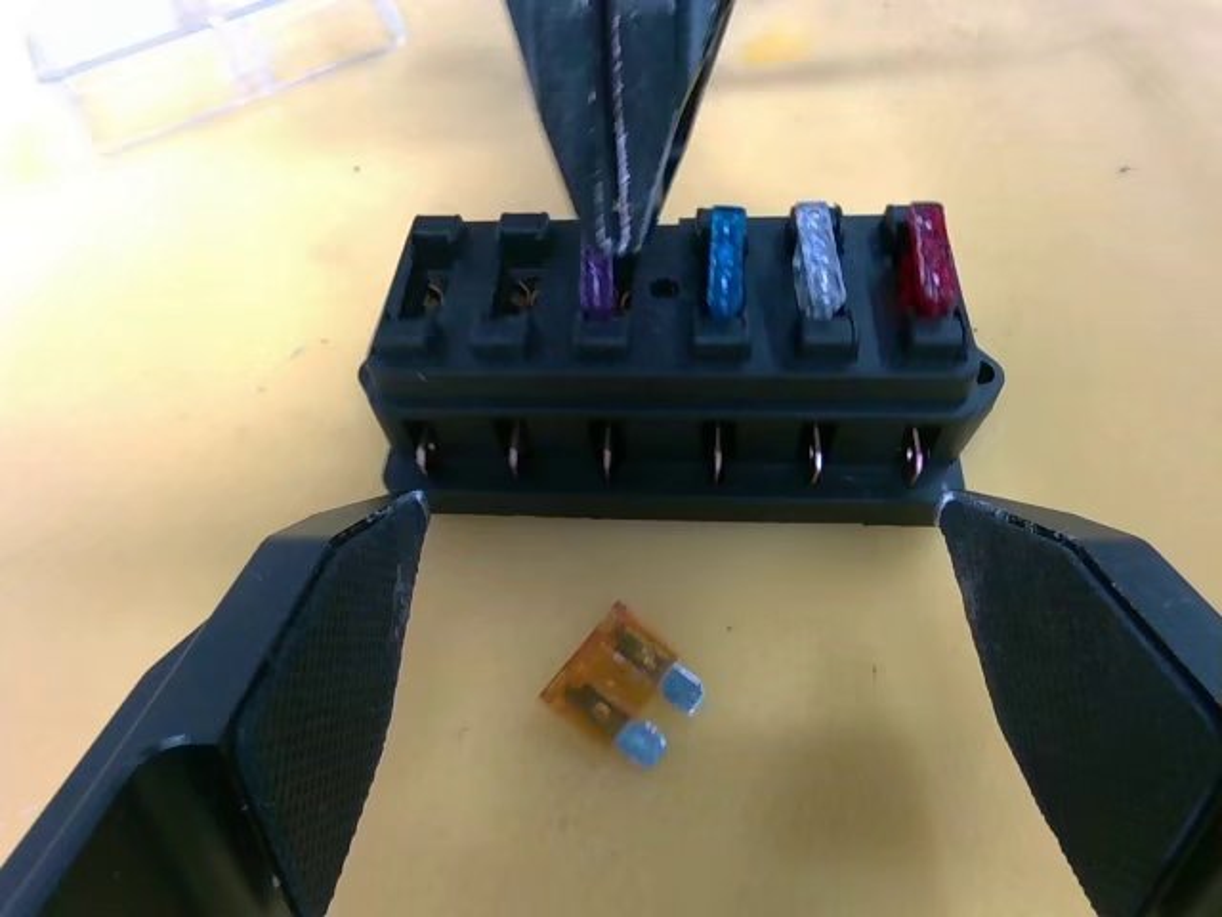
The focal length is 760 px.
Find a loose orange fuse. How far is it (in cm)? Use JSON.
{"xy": [625, 694], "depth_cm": 11.2}
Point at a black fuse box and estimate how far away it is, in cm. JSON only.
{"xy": [678, 365], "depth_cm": 10.8}
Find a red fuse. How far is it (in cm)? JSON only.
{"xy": [927, 258], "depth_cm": 10.7}
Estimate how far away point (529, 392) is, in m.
0.11
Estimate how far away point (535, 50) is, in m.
0.10
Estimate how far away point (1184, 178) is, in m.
0.16
